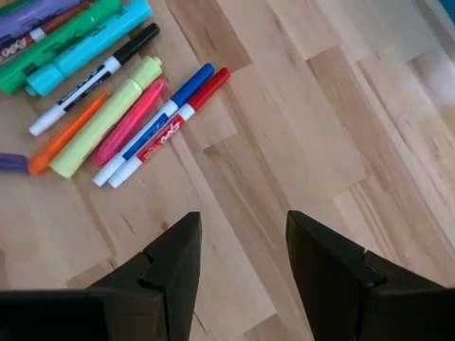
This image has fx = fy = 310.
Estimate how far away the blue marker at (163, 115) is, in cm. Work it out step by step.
Actual size ≈ 13.9 cm
Edge pixels: (97, 184), (213, 65)
Apparent size = √((213 - 97)² + (184 - 65)²) = 166 px
Depth = focal length × actual size / apparent size = 310 × 13.9 / 166 = 26.0 cm
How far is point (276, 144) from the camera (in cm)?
27.1
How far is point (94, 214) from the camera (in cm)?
24.8
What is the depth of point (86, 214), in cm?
24.7
